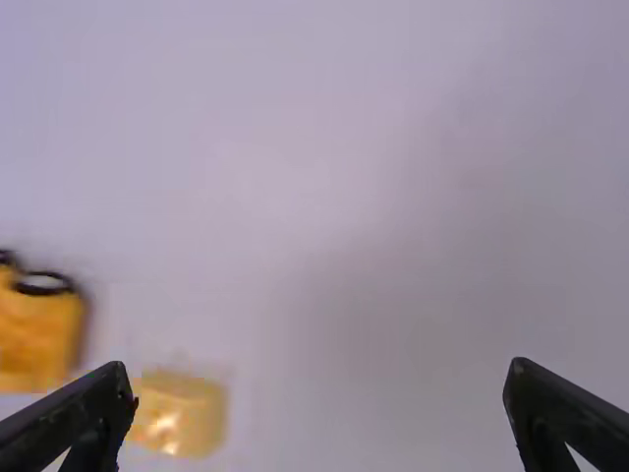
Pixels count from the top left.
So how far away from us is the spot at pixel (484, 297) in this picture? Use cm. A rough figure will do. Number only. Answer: 16
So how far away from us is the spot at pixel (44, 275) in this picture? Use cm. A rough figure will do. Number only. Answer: 21
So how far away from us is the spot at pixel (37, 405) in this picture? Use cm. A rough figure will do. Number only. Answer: 7
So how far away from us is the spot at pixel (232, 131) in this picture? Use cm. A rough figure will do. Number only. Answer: 18
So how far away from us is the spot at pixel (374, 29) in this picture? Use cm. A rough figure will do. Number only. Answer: 16
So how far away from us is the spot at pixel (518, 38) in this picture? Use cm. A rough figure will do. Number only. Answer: 15
